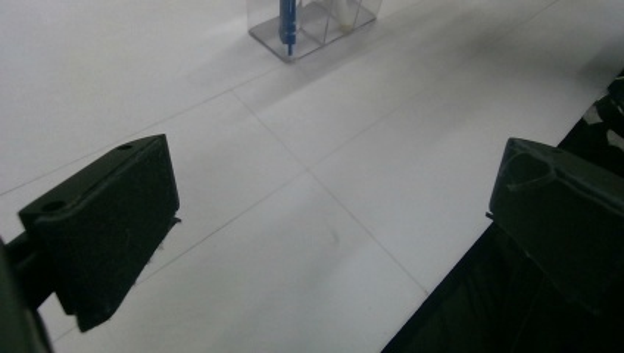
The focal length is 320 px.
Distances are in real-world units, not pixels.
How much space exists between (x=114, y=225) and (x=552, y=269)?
9.5 centimetres

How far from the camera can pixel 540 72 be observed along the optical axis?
0.318 metres

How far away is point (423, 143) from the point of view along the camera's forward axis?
0.246m

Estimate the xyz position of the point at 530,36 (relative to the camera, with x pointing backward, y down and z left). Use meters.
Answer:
(-0.352, -0.157, -0.243)

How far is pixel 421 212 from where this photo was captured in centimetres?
21.4

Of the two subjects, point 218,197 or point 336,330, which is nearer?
point 336,330

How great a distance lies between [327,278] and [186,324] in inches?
3.02

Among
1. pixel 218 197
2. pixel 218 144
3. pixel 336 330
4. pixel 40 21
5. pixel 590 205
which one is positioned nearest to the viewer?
pixel 590 205

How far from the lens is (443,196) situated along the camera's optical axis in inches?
8.77

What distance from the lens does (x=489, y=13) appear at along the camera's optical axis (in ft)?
1.195

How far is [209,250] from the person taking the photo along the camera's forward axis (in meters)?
0.180

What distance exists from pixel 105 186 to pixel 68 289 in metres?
0.020

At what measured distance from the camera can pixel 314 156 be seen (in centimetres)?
22.5

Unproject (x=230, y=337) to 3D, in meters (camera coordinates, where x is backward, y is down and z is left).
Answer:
(-0.159, 0.080, 0.041)

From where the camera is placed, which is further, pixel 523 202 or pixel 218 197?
pixel 218 197

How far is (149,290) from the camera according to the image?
0.165m

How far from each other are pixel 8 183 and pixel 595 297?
0.264 metres
